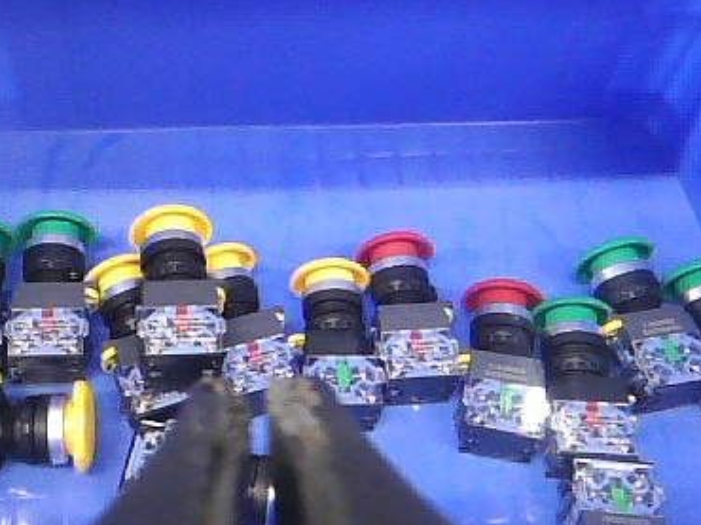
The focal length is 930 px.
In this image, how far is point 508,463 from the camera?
0.42m

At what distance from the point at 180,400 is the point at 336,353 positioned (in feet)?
0.24

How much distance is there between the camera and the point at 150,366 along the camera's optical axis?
377mm

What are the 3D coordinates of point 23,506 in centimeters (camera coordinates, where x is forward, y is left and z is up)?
(37.8, 13.5, -10.1)

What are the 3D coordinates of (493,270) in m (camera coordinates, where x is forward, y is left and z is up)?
(0.487, -0.072, -0.004)

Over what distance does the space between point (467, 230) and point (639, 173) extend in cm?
11.1

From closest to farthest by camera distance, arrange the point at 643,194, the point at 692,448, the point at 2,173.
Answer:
the point at 692,448
the point at 2,173
the point at 643,194

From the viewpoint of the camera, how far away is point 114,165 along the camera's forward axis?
19.40 inches

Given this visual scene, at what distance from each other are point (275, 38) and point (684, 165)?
9.31 inches

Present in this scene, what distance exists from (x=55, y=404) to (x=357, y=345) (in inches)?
5.23

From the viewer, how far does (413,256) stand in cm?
45.2

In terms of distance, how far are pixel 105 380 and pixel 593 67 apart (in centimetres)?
30.9

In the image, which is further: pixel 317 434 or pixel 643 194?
pixel 643 194

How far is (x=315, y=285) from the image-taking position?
1.437ft

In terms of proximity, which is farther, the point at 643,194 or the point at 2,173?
the point at 643,194

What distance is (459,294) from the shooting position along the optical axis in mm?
474

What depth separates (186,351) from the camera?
37.5 cm

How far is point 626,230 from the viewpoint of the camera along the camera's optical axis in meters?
0.51

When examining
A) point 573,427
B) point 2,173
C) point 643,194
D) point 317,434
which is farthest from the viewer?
point 643,194

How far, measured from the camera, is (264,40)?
0.47 m

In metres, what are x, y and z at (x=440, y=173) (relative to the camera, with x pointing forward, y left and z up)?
(0.522, -0.049, 0.049)

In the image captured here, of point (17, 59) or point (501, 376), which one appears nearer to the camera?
point (501, 376)

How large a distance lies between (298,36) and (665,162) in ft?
0.73
